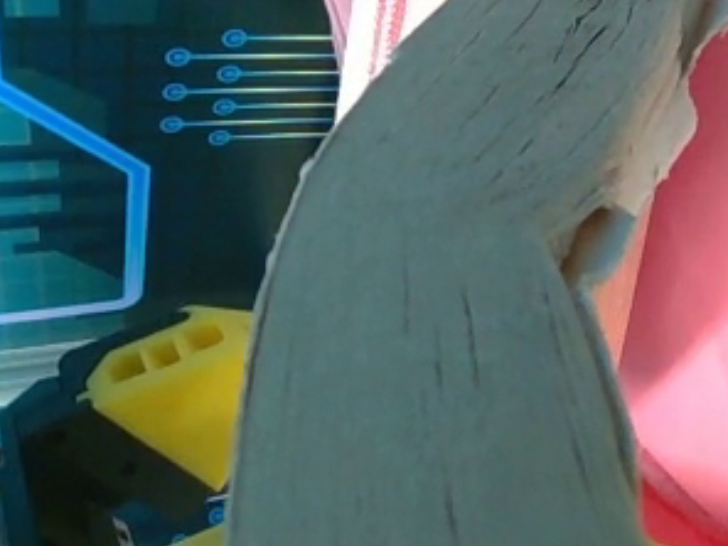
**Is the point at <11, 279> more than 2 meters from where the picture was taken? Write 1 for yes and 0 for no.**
0

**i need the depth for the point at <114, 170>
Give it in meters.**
0.784 meters

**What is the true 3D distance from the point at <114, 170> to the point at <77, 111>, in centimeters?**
7.8 centimeters

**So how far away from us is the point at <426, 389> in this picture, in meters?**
0.065 meters

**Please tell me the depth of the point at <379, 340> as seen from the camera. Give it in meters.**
0.067 meters

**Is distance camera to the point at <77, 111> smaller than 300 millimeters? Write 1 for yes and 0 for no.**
0

